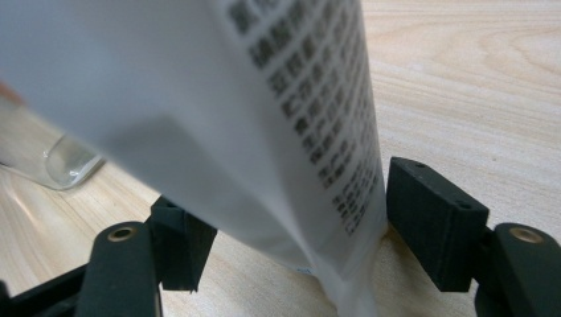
between the point at <389, 116> and the point at <13, 227> which is further from camera
Reply in plain English.
Answer: When the point at <389, 116> and the point at <13, 227> are compared by camera distance, the farther is the point at <13, 227>.
Measure the straight-line distance from the point at <421, 285> to the point at <389, 116>. Reply in plain English.
Answer: The segment joining the point at <421, 285> and the point at <389, 116> has a length of 7.3 centimeters.
Estimate how far from the lens the point at <409, 93> is. Reply in plain English.
Answer: By my estimate, the point at <409, 93> is 13.7 centimeters from the camera.
Quick one: depth of the point at <396, 169>? Reply in plain English.
Answer: The depth of the point at <396, 169> is 8.8 centimeters.
Which one is closer up, the point at <400, 94> or the point at <421, 285>? Reply in plain English.
Answer: Weighing the point at <400, 94> against the point at <421, 285> for camera distance, the nearer is the point at <421, 285>.
What's the depth to the point at <523, 141>? Reply in plain English.
Answer: Relative to the camera, the point at <523, 141> sits at a depth of 10.8 centimeters.
Estimate the real-world distance between the point at <400, 94> and the point at <523, 141>. Reply in plain English.
Answer: The 3D distance between the point at <400, 94> and the point at <523, 141> comes to 5.2 centimeters.
